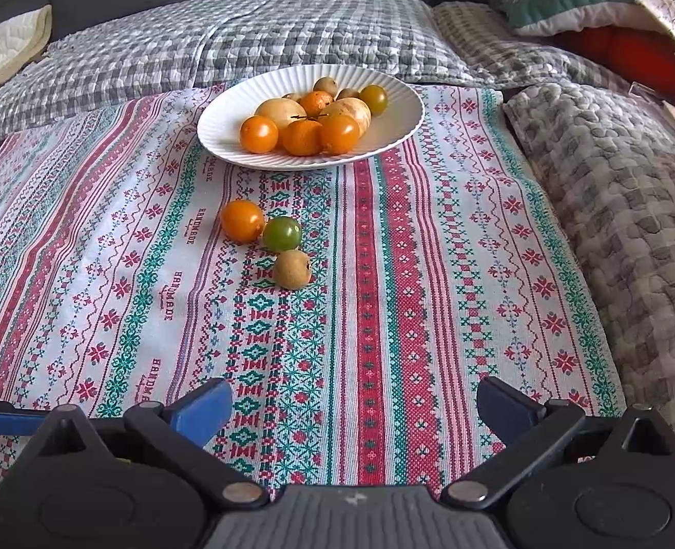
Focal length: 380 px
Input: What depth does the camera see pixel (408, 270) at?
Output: around 0.253 m
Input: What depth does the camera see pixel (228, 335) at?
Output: around 0.231 m
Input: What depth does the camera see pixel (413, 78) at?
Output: around 0.404 m
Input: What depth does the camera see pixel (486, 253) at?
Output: around 0.260 m
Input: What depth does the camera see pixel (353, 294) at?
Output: around 0.245 m
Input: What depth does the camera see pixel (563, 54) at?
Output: around 0.382 m
